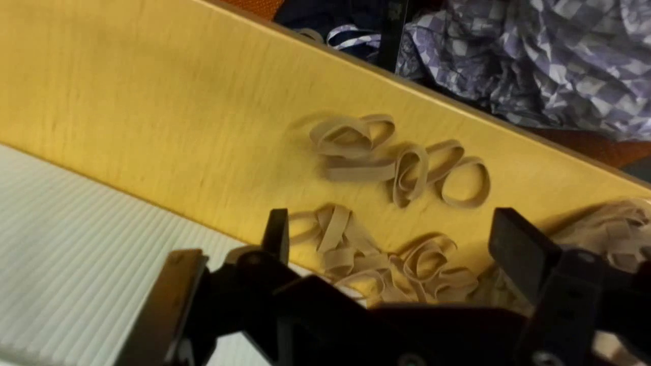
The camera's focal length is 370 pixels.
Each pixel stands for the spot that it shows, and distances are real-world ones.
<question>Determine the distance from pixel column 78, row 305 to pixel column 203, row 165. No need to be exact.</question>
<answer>They're about 13 centimeters apart.</answer>
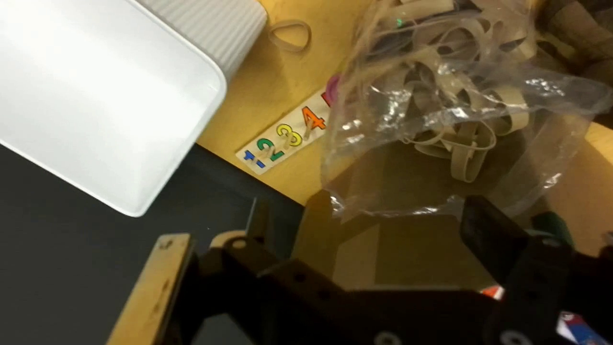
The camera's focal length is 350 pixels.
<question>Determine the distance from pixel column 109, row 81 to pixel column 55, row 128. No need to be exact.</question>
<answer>They're about 10 centimeters apart.</answer>
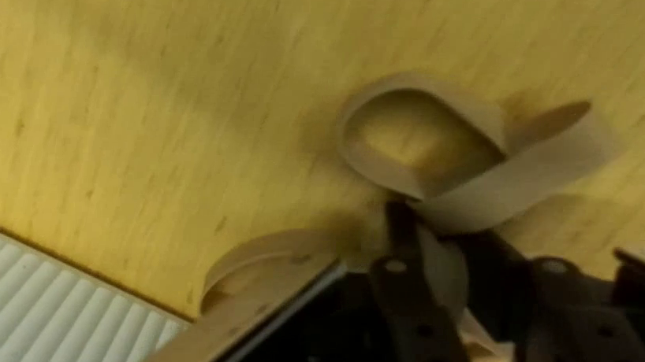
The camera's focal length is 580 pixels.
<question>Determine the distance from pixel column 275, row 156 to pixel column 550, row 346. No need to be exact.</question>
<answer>They're about 9 centimeters apart.</answer>
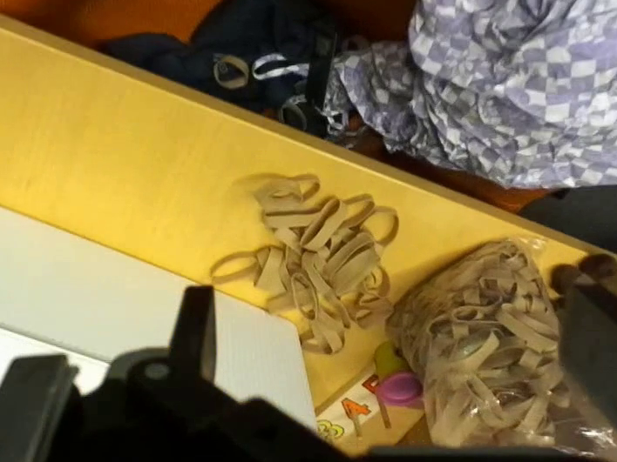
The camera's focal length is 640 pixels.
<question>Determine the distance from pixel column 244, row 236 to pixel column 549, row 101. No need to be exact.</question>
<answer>They're about 29 centimeters apart.</answer>
